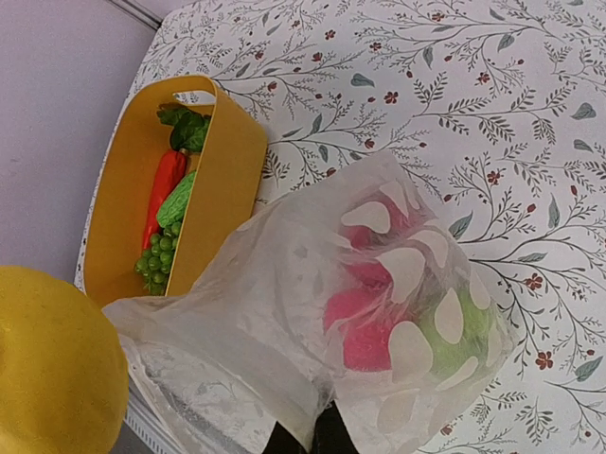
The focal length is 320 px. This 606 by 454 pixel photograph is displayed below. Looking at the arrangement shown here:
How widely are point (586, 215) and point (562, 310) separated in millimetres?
92

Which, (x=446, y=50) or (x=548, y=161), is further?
(x=446, y=50)

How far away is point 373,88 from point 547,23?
238 millimetres

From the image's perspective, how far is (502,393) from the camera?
235 mm

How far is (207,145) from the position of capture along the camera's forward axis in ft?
0.949

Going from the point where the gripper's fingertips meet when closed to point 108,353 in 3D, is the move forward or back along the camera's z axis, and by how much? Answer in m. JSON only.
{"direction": "back", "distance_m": 0.019}

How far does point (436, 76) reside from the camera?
1.018ft

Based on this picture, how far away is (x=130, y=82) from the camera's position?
0.679 metres

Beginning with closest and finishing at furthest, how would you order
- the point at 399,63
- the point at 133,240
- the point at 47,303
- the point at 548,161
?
the point at 47,303 → the point at 548,161 → the point at 399,63 → the point at 133,240

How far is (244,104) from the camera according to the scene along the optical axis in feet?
1.430

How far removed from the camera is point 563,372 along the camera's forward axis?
0.687 feet

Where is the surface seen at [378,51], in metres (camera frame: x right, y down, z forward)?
(0.090, -0.212, 0.348)

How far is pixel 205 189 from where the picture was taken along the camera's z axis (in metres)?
0.300

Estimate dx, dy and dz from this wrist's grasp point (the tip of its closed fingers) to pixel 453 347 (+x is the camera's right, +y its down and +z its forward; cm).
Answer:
(7.8, 1.3, 5.9)

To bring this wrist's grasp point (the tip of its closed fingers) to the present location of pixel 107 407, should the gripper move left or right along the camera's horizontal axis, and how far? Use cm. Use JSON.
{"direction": "left", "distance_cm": 5.7}

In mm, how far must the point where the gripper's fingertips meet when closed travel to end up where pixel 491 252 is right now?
243

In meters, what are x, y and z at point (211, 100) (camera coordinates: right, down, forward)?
(-0.117, -0.158, 0.377)

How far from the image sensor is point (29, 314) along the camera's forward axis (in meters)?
0.063

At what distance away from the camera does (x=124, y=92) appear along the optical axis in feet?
2.218

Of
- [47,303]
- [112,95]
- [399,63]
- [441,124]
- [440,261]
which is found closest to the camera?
[47,303]

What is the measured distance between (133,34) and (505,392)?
3.217 ft

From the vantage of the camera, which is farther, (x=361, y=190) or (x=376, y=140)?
(x=376, y=140)

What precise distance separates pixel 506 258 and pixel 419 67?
0.742 ft

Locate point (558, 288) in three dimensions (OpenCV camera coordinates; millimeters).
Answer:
(231, 58, 227)

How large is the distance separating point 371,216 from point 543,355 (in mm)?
225

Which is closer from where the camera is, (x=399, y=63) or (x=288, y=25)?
(x=399, y=63)

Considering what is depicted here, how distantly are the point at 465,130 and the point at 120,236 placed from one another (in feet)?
1.541
